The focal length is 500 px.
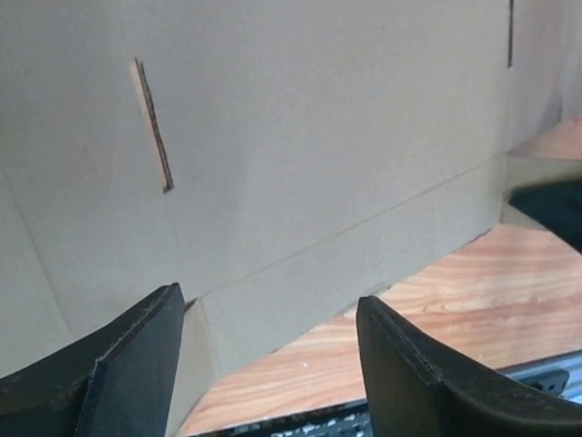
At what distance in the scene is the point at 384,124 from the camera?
1.001ft

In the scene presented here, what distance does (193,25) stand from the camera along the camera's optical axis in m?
0.217

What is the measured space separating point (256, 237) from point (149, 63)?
0.106 meters

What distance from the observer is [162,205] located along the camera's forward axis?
234mm

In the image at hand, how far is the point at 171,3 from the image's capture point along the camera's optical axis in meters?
0.208

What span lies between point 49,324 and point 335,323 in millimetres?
184

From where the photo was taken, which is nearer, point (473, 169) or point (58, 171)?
point (58, 171)

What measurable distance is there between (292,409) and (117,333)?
26.1cm

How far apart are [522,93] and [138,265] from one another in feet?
1.015

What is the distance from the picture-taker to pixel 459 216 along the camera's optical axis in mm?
385

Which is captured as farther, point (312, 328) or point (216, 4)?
point (312, 328)

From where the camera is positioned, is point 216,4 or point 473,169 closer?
point 216,4

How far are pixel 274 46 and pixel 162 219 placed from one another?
9.9 cm

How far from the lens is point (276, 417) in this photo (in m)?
0.331

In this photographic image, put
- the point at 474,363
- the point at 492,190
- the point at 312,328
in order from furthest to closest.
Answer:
the point at 492,190, the point at 312,328, the point at 474,363

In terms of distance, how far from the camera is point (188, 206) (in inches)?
9.53

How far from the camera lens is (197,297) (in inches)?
10.29

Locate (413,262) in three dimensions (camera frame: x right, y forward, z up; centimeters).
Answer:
(8.8, 36.7, -3.2)

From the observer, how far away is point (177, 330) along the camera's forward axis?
5.46 inches

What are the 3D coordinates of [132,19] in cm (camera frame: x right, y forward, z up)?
(-6.4, 20.1, 8.0)

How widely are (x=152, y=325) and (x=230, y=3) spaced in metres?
0.165

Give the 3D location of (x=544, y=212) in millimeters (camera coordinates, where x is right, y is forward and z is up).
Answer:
(184, 370, 4)

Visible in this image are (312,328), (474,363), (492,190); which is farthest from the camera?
(492,190)
